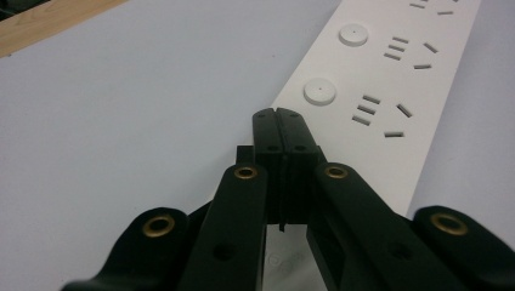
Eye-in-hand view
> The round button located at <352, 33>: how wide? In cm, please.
1.4 centimeters.
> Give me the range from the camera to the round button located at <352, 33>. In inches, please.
5.4 inches.
